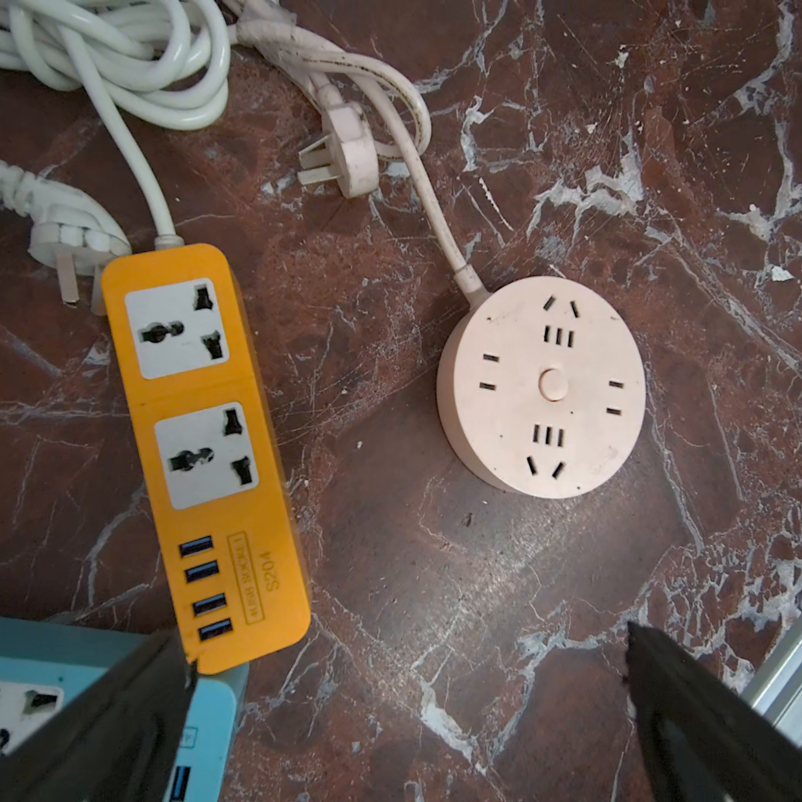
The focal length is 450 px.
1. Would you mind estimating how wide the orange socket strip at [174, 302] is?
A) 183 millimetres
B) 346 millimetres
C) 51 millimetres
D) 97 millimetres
C
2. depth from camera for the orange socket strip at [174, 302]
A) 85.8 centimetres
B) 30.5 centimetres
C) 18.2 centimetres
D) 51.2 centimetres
C
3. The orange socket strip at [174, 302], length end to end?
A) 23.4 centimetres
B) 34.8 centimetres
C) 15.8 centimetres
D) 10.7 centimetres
C
